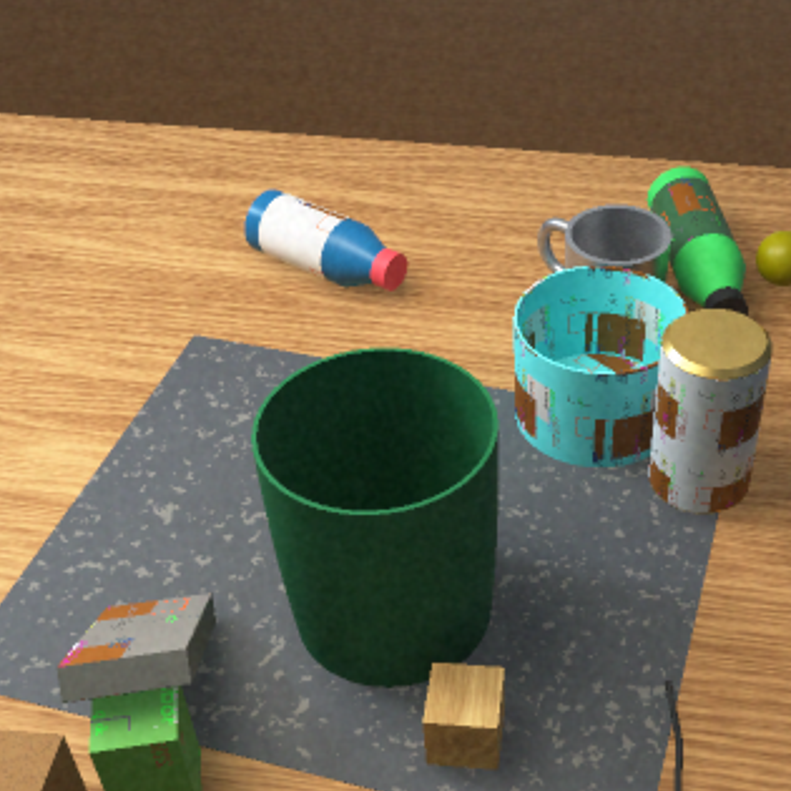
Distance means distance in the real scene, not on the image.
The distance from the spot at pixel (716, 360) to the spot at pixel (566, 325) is 188 mm.
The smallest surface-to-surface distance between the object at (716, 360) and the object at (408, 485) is 125 mm.
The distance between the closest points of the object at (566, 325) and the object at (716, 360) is 5 mm.
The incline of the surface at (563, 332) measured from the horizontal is 90°.
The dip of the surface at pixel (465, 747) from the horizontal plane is 90°.
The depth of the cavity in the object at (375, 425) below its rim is 148 mm.
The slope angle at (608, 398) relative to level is 90°.
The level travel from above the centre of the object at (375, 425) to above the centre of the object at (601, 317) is 222 mm.
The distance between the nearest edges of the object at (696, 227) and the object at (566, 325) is 55 mm.
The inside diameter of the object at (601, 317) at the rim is 113 mm.
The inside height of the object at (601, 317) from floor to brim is 77 mm.
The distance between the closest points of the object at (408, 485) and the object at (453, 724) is 14 mm.
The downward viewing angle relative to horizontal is 41°.
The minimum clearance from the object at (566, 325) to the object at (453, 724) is 203 mm.
